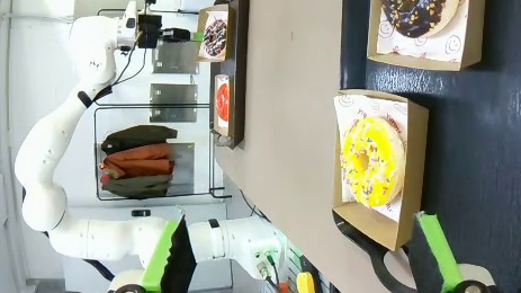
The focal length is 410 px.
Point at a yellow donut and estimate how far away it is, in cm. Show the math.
Pixel: (374, 153)
Endpoints: (373, 117), (373, 205)
Size in pixels = 205 - 117 = 88 px
Physical size ≈ 8.9 cm
Depth = focal length × physical size / size in pixels = 410 × 8.9 / 88 = 41.5 cm
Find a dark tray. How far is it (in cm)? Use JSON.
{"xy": [496, 112], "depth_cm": 29.6}
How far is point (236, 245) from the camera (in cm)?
107.3
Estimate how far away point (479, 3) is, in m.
0.297
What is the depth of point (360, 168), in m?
0.419
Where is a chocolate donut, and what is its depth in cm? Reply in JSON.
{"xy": [419, 10], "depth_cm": 33.5}
